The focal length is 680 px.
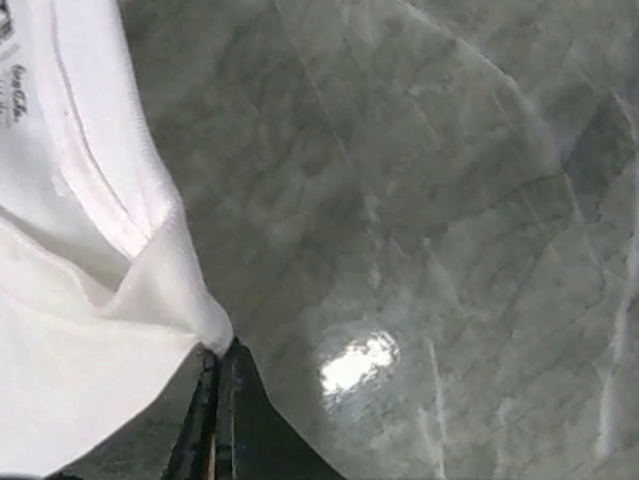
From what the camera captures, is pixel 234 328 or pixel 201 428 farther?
pixel 234 328

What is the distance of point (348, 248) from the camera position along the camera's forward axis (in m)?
0.19

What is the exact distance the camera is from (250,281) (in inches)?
7.82

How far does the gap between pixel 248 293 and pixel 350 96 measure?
6.3 cm

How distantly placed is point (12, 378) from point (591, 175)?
18.6 cm

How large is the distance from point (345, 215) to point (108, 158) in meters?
0.07

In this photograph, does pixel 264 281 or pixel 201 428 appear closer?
pixel 201 428

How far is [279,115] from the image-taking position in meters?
0.19

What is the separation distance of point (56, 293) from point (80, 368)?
2.6 cm

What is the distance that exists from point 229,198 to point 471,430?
0.10 metres

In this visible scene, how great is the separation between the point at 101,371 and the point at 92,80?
0.293 feet

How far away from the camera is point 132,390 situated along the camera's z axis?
8.13 inches

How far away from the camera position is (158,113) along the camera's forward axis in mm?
190

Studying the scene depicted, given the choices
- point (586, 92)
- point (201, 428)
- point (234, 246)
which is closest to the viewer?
point (201, 428)

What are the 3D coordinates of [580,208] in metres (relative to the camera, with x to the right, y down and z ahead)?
(0.066, -0.008, 0.180)

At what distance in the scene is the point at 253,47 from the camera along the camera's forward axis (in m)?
0.18

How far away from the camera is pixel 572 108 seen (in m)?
0.17

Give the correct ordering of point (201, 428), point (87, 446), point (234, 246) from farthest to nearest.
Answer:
point (87, 446) > point (234, 246) > point (201, 428)

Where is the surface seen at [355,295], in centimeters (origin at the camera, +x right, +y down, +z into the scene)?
(1.0, 1.6, 19.5)

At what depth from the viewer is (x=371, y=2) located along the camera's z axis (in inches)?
6.91

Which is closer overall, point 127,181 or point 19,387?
point 127,181

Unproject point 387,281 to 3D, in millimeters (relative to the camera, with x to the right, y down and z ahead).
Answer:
(18, 12, 192)

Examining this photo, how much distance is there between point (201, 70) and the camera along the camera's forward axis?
18.6 centimetres
